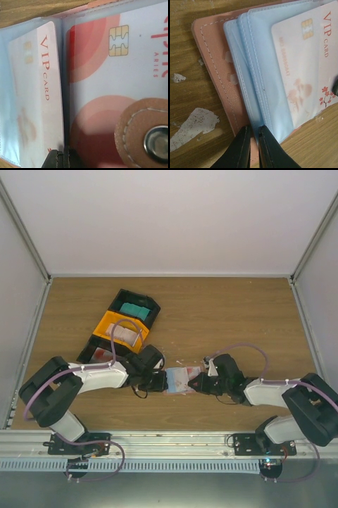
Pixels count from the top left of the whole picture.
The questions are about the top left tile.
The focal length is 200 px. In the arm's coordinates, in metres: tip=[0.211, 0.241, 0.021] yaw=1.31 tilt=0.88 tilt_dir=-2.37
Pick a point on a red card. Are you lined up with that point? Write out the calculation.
Red card: pixel (136, 57)
Where the gripper would land if it went straight down: (71, 157)
Offset right in the picture ≈ 0.034 m
Offset up in the picture ≈ 0.046 m
Picture right, in the arm's axes = (cos(yaw), sin(yaw)) = (cos(1.31), sin(1.31)) = (0.258, 0.966)
Picture up, in the arm's axes = (-sin(yaw), cos(yaw)) = (-0.966, 0.258)
Move = offset right · picture right + offset up · picture up = 0.034 · (0.258, 0.966) + 0.046 · (-0.966, 0.258) = (-0.036, 0.045) m
Goal = tip + move = (0.211, 0.241) + (-0.036, 0.045) = (0.175, 0.286) m
Length of the move = √((-0.036)² + 0.045²) = 0.058 m
Lined up (within 0.02 m)? 0.058 ≥ 0.02, so no
